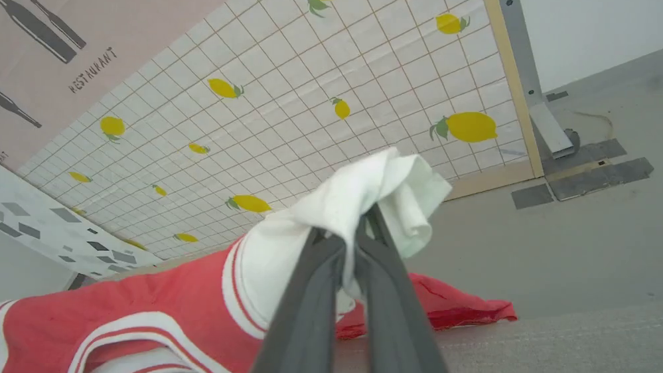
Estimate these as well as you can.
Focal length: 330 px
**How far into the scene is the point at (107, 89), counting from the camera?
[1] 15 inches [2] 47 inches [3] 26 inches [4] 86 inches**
3

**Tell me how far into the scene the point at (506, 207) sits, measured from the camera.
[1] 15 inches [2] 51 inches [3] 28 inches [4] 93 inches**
3

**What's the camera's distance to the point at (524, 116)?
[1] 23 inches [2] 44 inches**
1

